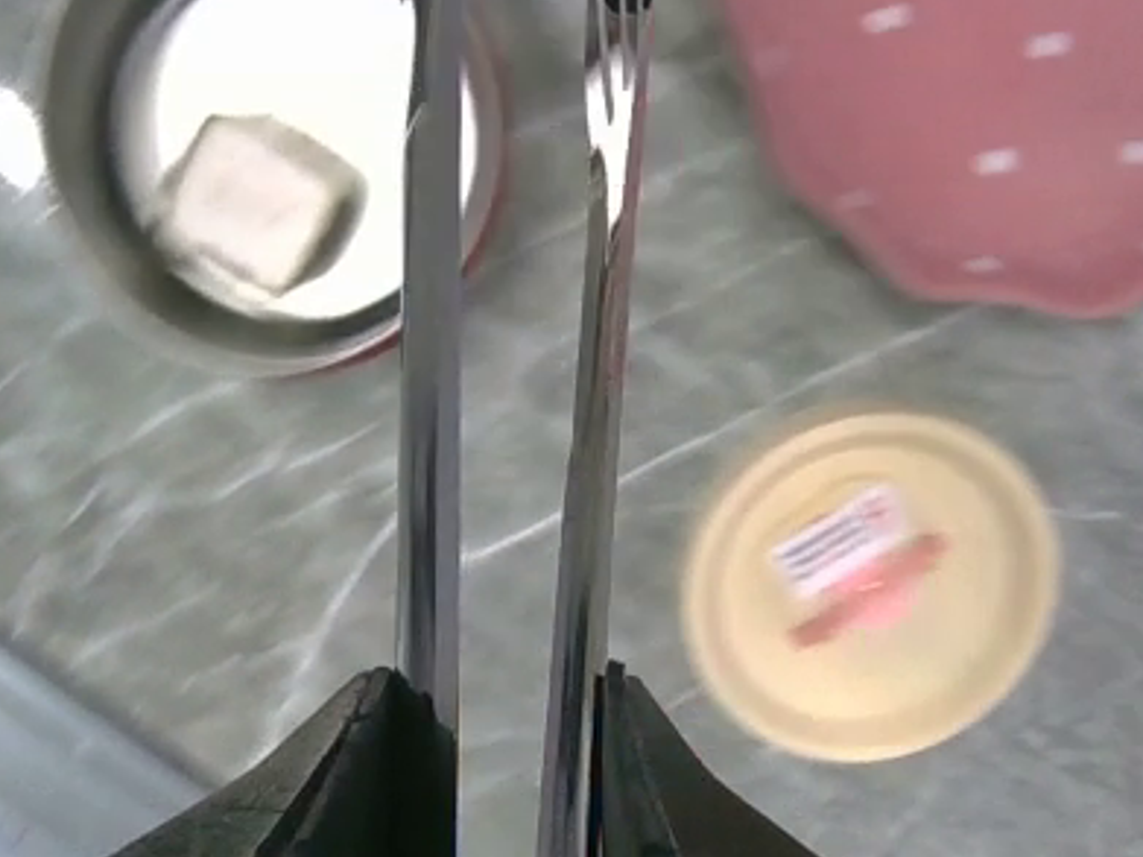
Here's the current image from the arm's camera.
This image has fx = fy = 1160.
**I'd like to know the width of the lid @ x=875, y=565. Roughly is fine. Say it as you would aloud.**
Twelve centimetres

